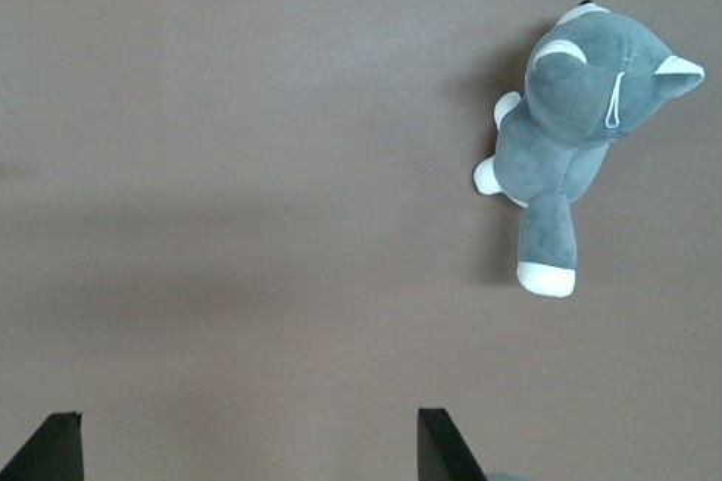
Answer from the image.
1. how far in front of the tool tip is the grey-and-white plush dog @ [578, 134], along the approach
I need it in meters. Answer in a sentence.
Along the tool axis, the grey-and-white plush dog @ [578, 134] sits beyond the tool tip by 0.346 m.
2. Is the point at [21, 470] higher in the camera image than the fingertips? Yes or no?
No.
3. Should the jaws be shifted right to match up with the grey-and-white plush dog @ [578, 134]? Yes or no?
Yes.
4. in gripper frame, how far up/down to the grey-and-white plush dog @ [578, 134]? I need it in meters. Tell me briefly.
Go 0.088 m up.
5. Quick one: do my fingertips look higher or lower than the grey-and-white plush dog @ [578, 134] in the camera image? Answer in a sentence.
In the camera image, the fingertips appear lower than the grey-and-white plush dog @ [578, 134].
